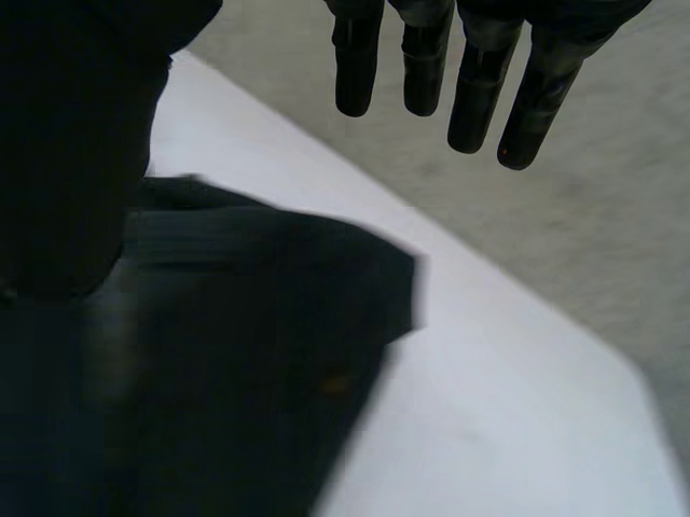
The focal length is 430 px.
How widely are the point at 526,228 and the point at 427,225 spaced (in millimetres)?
152

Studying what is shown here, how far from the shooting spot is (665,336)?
62.4 centimetres

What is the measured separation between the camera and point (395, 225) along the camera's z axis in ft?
2.03

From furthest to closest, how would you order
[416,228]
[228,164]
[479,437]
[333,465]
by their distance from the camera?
1. [416,228]
2. [228,164]
3. [479,437]
4. [333,465]

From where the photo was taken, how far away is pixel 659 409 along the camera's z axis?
2.170 feet

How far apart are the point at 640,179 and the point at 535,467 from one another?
0.43 meters

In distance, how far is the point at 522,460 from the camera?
0.36 meters

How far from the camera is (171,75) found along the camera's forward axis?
2.180ft

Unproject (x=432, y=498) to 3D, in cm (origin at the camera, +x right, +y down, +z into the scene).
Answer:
(6.3, 16.8, 29.2)

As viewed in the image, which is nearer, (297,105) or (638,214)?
(638,214)

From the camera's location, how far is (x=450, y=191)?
68.7cm

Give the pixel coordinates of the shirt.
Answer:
[238, 357]

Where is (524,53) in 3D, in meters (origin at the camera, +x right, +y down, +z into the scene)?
(0.251, -0.277, 0.577)

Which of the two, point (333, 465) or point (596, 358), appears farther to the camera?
point (596, 358)

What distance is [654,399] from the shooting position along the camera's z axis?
2.159 ft

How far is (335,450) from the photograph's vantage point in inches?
10.70

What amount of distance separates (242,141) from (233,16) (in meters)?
0.31

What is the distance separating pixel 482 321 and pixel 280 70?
1.766 ft
